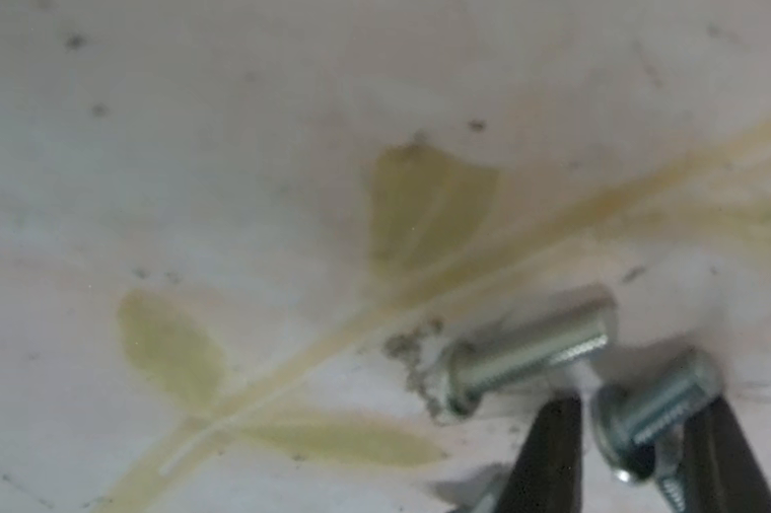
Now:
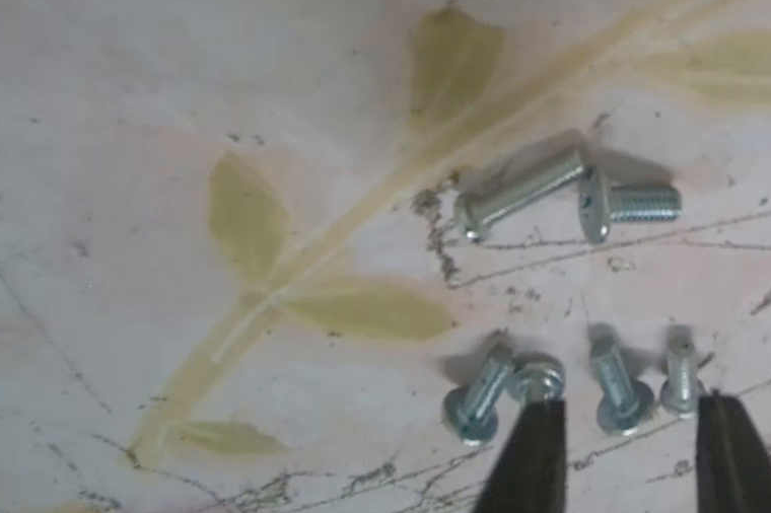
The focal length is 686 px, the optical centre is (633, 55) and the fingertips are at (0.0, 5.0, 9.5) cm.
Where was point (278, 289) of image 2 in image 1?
[225, 417]
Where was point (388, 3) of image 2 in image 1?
[326, 134]
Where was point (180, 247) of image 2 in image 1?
[95, 374]
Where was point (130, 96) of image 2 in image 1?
out of view
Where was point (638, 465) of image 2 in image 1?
out of view
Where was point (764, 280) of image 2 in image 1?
out of view
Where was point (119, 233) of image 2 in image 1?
[16, 359]
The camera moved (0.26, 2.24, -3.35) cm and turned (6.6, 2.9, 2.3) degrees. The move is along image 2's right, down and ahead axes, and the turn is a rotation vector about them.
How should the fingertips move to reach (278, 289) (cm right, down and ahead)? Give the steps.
In image 1: (225, 417)
Lens distortion: small
Corrected for the turn = (225, 417) rotated by (-6.6, -2.9, -2.3) degrees = (162, 559)
Disparity in y = 559 − 289 = 270 px
Pixels from centre = 559 − 55 = 504 px
Depth = (focal length × move down − pixels from centre × move ahead) ÷ disparity = (686 × 2.24 − 504 × (-3.35)) ÷ 270 = (1536.64 − (-1688.4)) ÷ 270 = 3225.04 ÷ 270 = 11.9 cm
Right of the camera ≈ -6.1 cm
Down from the camera ≈ 3.8 cm
Offset = (right, down, depth) − fingertips = (-6.1, 3.8, 11.9) − (0.0, 5.0, 9.5) = (-6.1, -1.2, 2.4) cm
Between the fingers? no
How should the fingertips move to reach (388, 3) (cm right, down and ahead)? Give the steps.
In image 1: (326, 134)
Lens distortion: small
Corrected for the turn = (326, 134) rotated by (-6.6, -2.9, -2.3) degrees = (281, 232)
Disparity in y = 232 − 3 = 229 px
Pixels from centre = 232 − 55 = 177 px
Depth = (focal length × move down − pixels from centre × move ahead) ÷ disparity = (686 × 2.24 − 177 × (-3.35)) ÷ 229 = (1536.64 − (-592.95)) ÷ 229 = 2129.59 ÷ 229 = 9.3 cm
Right of the camera = (x − centre x) × depth ÷ focal length = (388 − 633) × 9.3 ÷ 686 = -3.3 cm
Down from the camera = (y − centre y) × depth ÷ focal length = (3 − 55) × 9.3 ÷ 686 = -0.7 cm
Offset = (right, down, depth) − fingertips = (-3.3, -0.7, 9.3) − (0.0, 5.0, 9.5) = (-3.3, -5.7, -0.2) cm
Between the fingers? no
